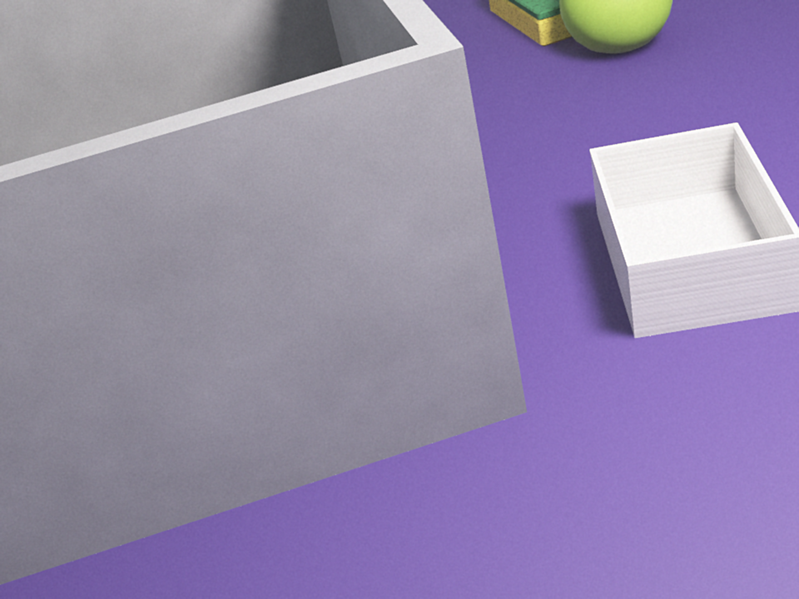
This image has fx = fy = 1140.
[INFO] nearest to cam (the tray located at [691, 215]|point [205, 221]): point [205, 221]
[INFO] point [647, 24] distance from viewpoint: 734 mm
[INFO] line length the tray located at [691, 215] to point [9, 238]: 345 mm
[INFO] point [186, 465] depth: 462 mm
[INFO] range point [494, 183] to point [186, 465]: 277 mm
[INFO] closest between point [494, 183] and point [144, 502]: point [144, 502]
